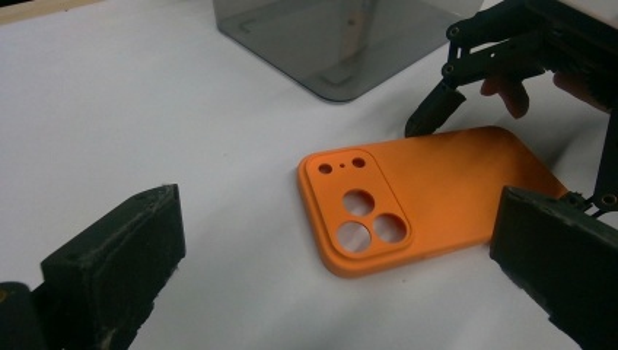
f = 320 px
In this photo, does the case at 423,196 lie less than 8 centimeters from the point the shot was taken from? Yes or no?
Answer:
No.
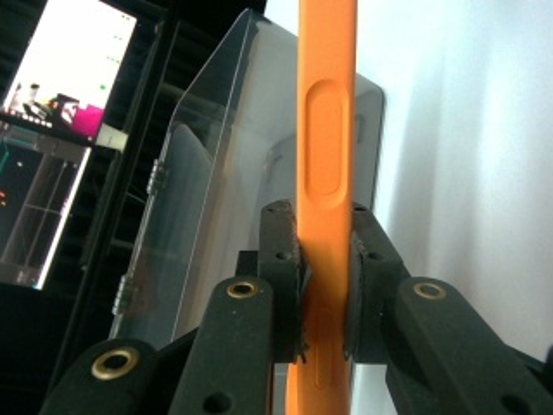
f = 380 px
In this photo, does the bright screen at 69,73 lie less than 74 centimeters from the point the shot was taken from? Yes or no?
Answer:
No.
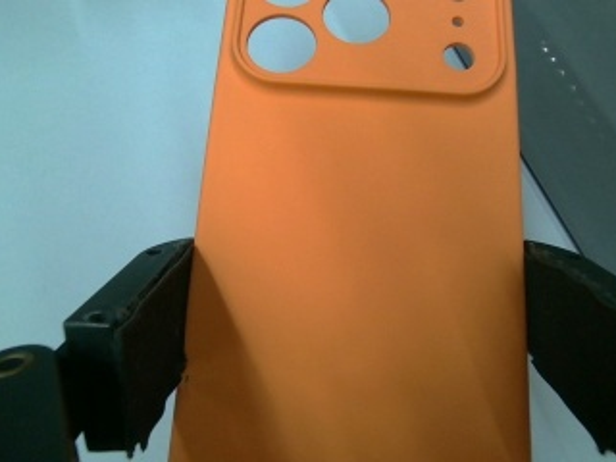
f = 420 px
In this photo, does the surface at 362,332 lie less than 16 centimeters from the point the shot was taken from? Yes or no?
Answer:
Yes.
